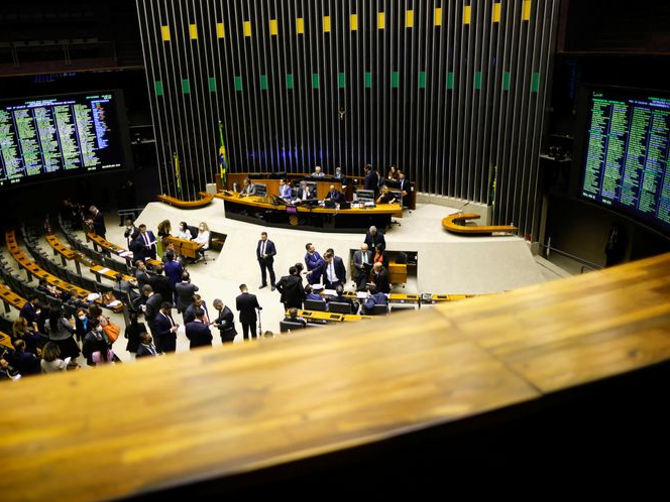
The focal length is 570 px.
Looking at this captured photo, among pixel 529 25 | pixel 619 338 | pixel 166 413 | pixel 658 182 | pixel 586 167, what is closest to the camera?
pixel 166 413

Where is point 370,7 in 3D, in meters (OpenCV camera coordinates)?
(0.82, -5.62, 13.16)

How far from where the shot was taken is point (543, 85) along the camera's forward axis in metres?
11.3

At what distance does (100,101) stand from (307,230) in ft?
20.6

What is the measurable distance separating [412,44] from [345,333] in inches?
506

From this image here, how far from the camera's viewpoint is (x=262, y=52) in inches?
561

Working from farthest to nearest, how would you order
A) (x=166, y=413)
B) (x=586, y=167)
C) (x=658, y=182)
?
(x=586, y=167) > (x=658, y=182) > (x=166, y=413)

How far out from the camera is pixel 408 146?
1382cm

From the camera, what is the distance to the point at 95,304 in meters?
7.31

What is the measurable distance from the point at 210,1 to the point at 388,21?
4.51m

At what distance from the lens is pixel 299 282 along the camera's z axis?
8296 mm

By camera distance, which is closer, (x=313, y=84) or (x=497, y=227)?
(x=497, y=227)

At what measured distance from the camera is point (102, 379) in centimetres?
112

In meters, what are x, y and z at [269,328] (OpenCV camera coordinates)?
(-1.04, 1.23, 8.97)

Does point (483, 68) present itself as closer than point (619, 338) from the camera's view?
No

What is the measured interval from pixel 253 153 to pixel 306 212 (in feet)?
14.2

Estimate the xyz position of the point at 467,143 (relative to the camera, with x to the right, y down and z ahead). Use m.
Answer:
(3.00, -2.43, 13.00)

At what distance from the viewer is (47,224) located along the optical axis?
13018 mm

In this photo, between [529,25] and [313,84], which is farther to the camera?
[313,84]

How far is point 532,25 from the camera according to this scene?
1131cm

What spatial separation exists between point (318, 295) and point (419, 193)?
6.55 meters

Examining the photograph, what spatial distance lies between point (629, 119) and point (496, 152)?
428cm

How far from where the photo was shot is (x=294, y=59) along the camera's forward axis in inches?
559
